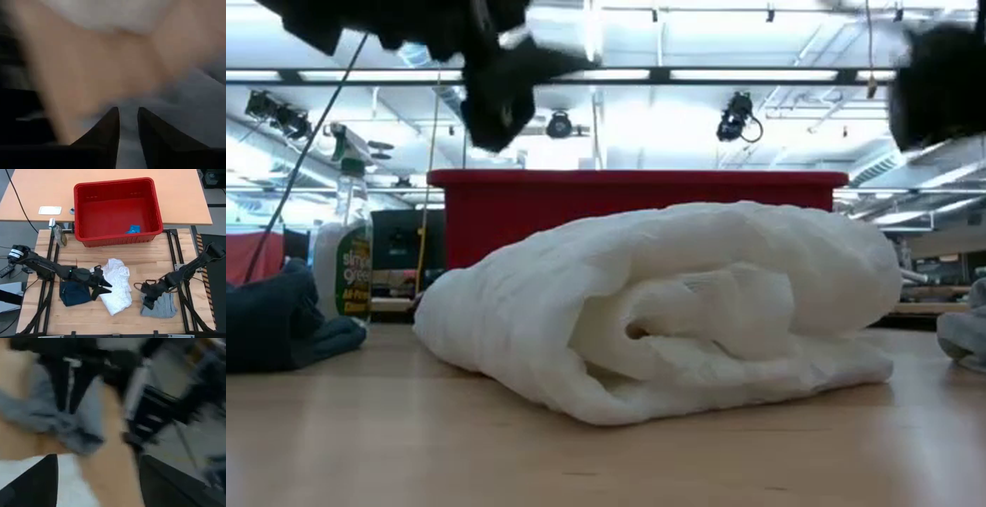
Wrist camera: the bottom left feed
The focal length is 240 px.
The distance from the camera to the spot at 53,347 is 26 cm.
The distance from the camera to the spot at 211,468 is 174 cm.
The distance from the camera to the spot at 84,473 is 36 cm.
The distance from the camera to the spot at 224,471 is 165 cm.
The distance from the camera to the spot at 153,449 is 219 cm.
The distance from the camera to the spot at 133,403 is 57 cm.
